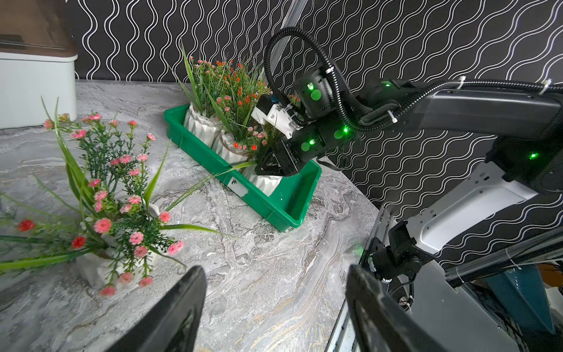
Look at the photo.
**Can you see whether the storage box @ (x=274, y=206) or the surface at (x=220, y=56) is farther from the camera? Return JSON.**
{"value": "surface at (x=220, y=56)"}

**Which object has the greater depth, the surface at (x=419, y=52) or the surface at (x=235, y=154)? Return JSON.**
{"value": "surface at (x=419, y=52)"}

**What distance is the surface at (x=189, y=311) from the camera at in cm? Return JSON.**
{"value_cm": 8.1}

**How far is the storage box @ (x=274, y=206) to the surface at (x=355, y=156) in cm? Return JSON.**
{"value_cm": 51.9}

